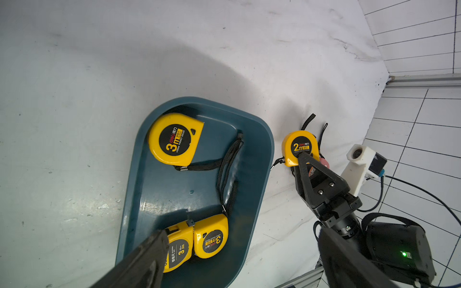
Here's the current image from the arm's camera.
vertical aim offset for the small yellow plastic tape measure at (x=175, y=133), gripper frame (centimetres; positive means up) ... 1.7
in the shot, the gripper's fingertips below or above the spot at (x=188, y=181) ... below
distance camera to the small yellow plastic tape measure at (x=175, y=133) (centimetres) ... 17.9
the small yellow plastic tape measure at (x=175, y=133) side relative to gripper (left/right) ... left
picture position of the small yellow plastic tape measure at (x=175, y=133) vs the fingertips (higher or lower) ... higher
